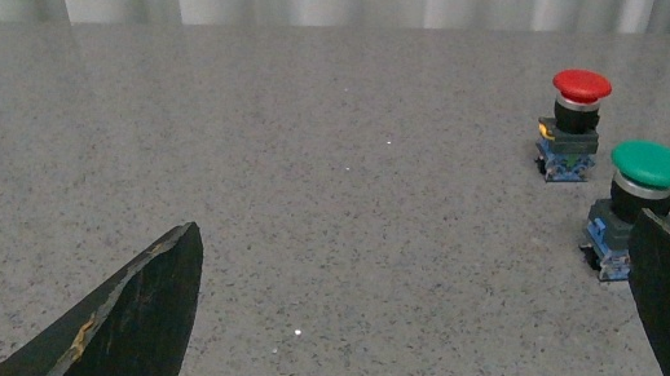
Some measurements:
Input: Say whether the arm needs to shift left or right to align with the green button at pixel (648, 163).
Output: Right.
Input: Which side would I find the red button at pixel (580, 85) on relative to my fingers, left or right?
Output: Right.
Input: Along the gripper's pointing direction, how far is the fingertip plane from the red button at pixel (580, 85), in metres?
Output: 0.236 metres.
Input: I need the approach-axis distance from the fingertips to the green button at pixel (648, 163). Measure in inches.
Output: 5.7 inches.
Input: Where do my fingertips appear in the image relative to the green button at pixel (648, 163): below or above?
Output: Below.
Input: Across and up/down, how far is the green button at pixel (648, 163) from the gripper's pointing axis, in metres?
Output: 0.142 metres right, 0.081 metres down.
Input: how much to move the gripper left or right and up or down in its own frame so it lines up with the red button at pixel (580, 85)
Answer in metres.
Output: 0.141 metres right, 0.080 metres down.
